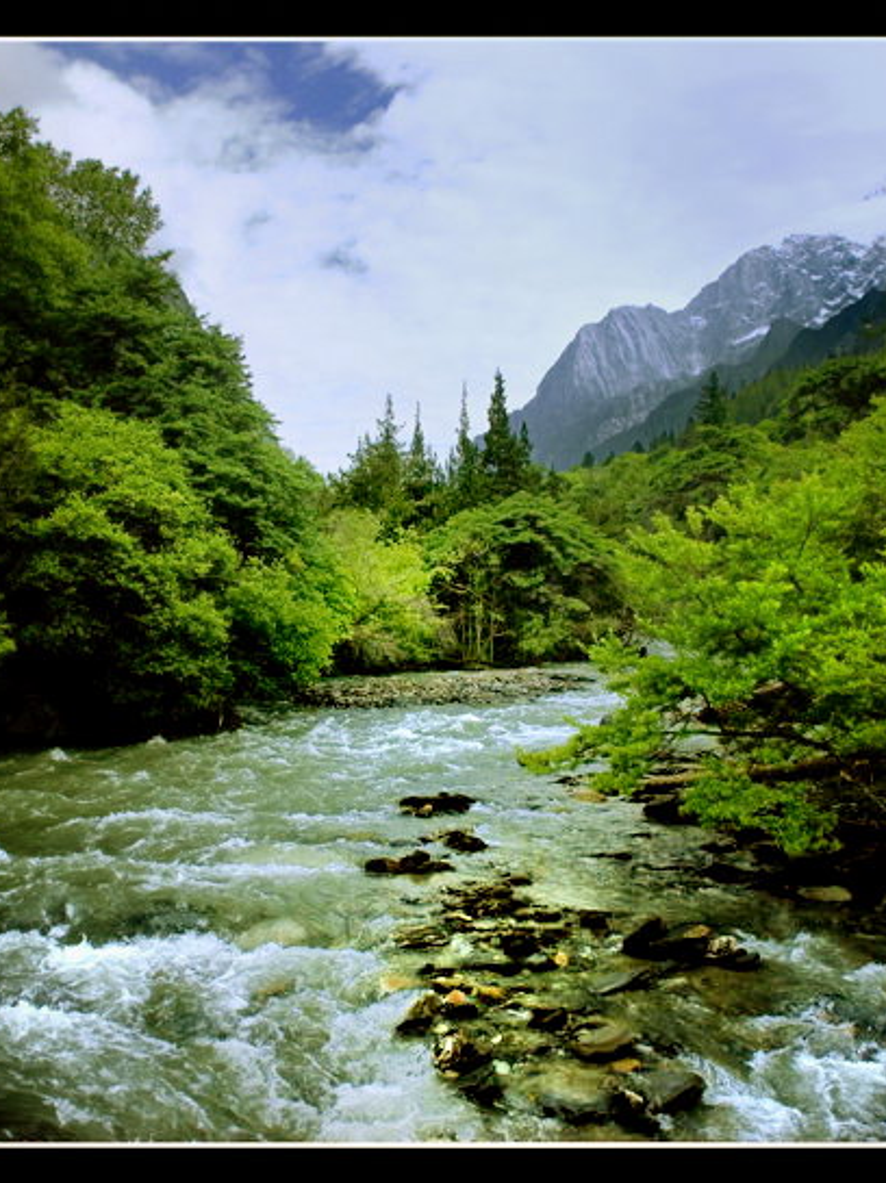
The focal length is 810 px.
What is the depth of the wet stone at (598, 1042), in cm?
368.5
